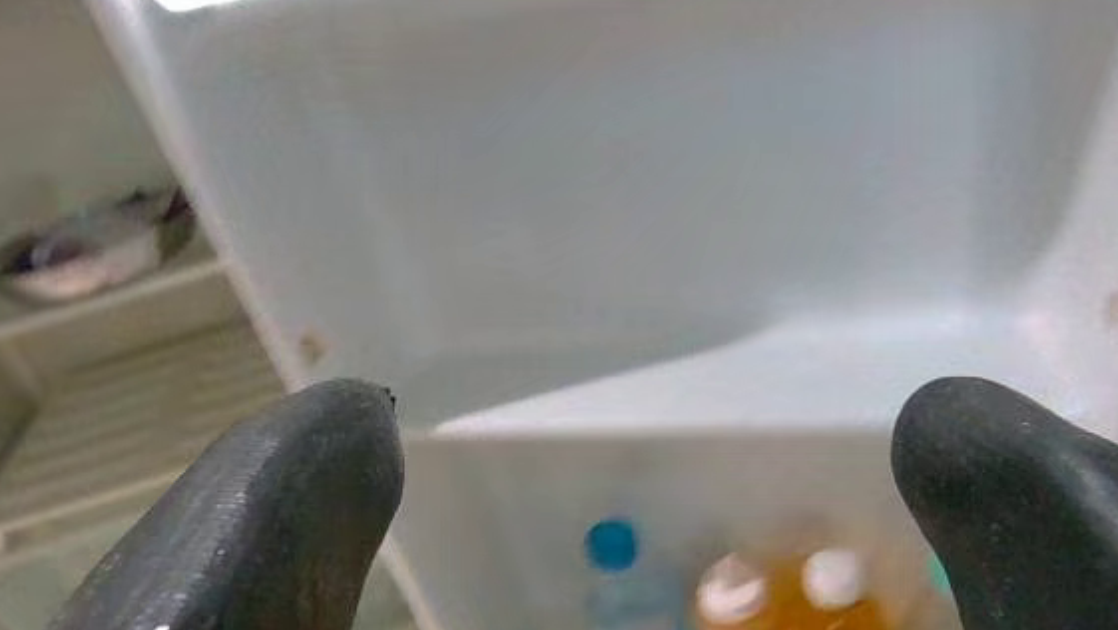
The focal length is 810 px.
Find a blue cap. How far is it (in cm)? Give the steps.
Position in the image: (610, 541)
Edges: (611, 519), (611, 571)
Size in the image = 571 - 519 = 52 px
Actual size ~ 3.2 cm
Distance from the camera = focal length * actual size / size in the image = 810 * 3.2 / 52 = 49.8 cm
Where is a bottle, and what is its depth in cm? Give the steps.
Position in the image: (636, 601)
Edges: (590, 616), (682, 600)
Size in the image = sqrt((682 - 590)**2 + (616 - 600)**2) = 93 px
Actual size ~ 6.1 cm
Distance from the camera = focal length * actual size / size in the image = 810 * 6.1 / 93 = 53.1 cm
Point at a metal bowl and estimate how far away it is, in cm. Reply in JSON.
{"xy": [106, 246], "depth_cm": 57.4}
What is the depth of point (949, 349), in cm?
37.1
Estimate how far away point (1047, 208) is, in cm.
32.5
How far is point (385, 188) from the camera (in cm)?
39.2
